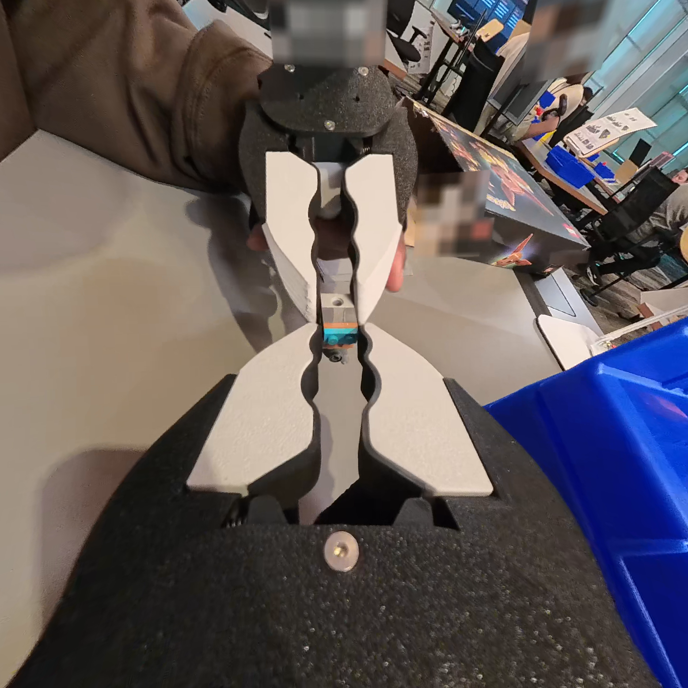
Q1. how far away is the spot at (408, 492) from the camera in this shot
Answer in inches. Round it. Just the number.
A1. 3

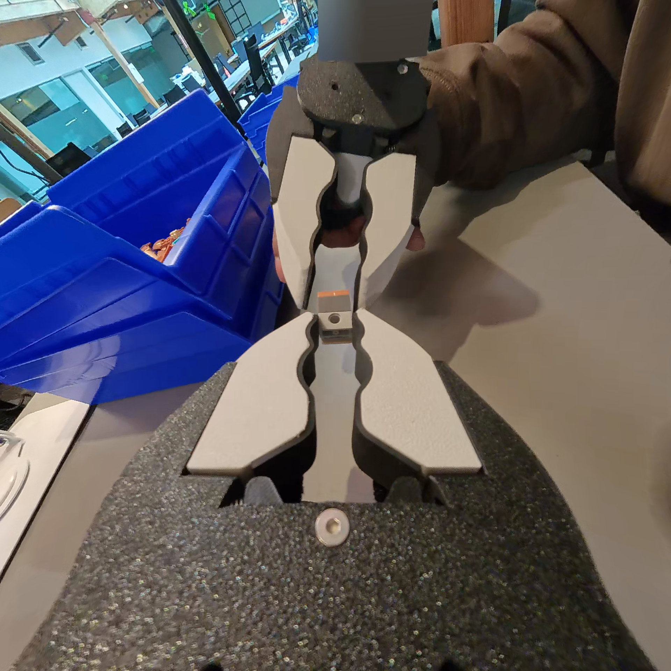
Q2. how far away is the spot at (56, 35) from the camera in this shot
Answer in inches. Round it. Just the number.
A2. 192

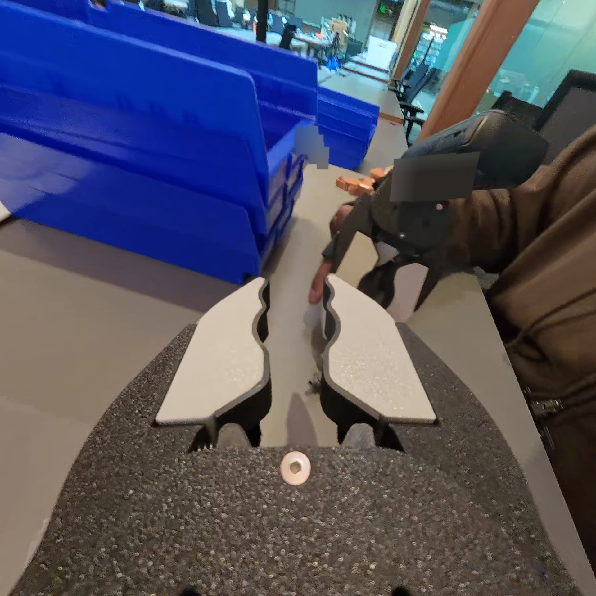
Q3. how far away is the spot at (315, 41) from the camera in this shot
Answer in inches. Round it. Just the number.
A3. 181

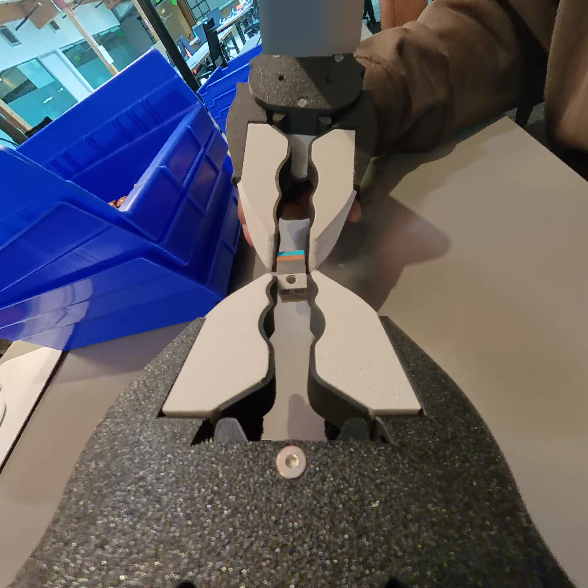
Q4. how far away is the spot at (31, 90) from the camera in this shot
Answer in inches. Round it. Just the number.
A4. 194

